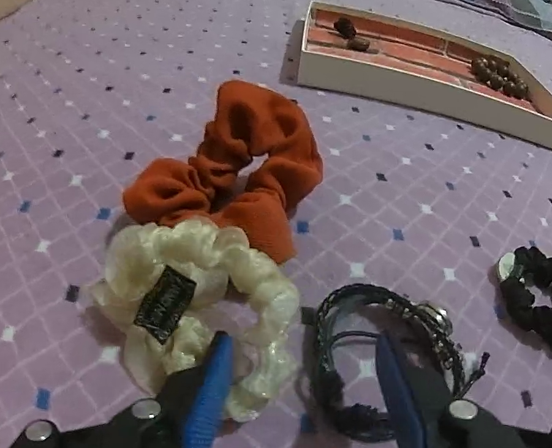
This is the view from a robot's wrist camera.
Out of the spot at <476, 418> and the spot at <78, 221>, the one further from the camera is the spot at <78, 221>.
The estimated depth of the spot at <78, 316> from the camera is 14.7 cm.
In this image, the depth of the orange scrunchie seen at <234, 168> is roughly 18.1 cm.
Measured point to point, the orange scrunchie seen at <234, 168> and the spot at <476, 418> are 14.9 cm apart.
